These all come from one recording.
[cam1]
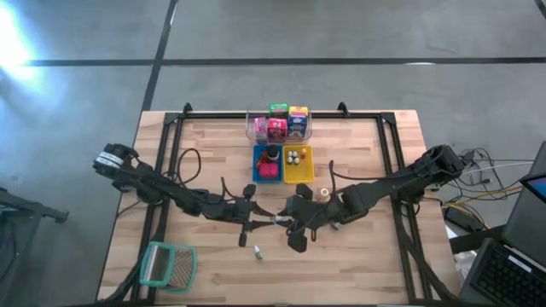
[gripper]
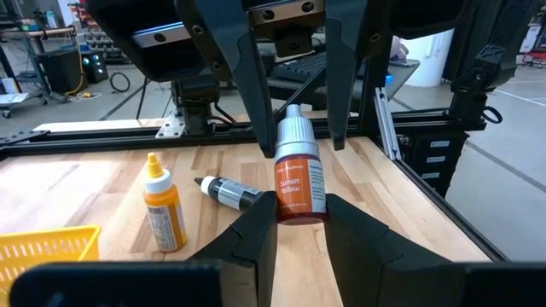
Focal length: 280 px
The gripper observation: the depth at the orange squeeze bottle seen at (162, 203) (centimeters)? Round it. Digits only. 29
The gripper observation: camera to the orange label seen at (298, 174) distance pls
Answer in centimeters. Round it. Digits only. 10
